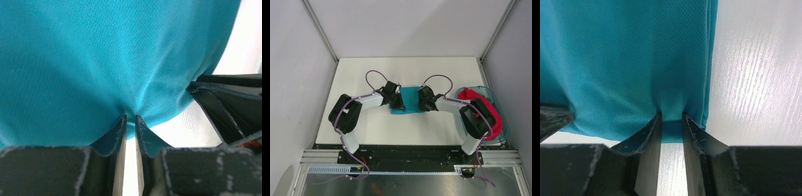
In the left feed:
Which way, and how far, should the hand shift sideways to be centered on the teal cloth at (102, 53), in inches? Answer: left 0.6 in
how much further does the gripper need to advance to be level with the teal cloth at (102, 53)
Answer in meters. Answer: roughly 0.010 m
